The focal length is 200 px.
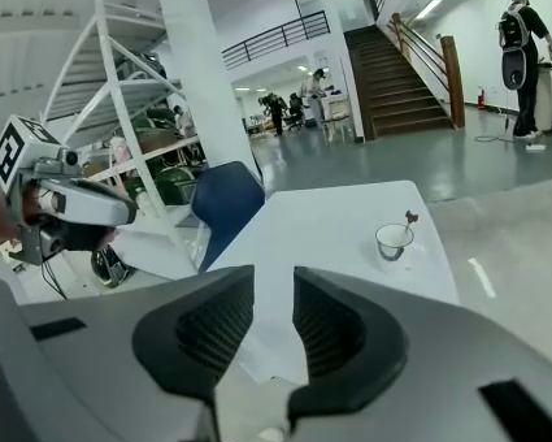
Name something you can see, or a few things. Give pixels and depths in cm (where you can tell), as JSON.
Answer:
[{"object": "metal rack", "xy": [112, 105]}, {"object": "cup", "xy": [391, 239], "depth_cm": 37.3}]

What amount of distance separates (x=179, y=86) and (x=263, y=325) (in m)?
1.428

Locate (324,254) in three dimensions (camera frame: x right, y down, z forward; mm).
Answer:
(131, 94, 544)

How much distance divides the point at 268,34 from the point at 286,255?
7.403 meters

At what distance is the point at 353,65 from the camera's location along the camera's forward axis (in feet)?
6.538

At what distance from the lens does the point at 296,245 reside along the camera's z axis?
0.610 m

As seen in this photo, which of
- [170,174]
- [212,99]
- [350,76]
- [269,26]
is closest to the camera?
[212,99]

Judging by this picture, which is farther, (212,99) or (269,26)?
(269,26)

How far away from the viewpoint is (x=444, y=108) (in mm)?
2079

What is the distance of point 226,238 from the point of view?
1.187 metres

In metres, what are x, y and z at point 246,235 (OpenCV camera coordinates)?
(-0.109, 0.056, 0.729)

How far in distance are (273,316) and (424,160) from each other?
2.061 meters

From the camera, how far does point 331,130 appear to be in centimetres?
299.7

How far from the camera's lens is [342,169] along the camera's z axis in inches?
83.58

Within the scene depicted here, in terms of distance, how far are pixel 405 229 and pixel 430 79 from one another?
4.005 m

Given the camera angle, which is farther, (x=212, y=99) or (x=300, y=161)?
(x=300, y=161)

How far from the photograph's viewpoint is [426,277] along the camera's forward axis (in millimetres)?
366

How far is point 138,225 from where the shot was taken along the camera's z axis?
49.72 inches
